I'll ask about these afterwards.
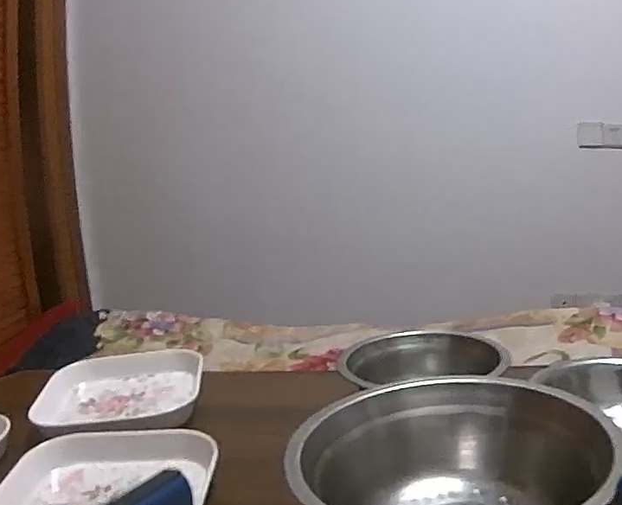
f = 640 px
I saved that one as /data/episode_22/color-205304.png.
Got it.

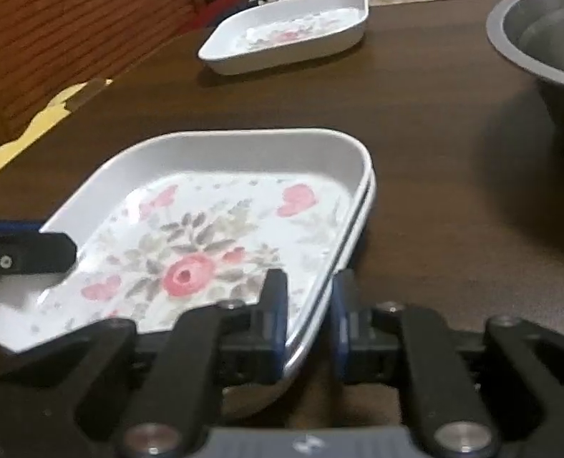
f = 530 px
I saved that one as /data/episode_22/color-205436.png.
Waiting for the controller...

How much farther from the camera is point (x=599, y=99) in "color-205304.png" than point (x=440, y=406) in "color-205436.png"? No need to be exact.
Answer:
1.9 meters
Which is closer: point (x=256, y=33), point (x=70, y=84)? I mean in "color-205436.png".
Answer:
point (x=256, y=33)
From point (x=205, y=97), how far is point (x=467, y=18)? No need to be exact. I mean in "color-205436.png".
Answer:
0.2 meters
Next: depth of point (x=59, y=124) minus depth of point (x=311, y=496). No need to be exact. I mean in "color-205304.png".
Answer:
2.0 meters
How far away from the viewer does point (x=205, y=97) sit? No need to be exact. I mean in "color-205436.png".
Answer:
0.4 meters
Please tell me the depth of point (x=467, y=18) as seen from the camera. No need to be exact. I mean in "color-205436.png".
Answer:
0.4 meters
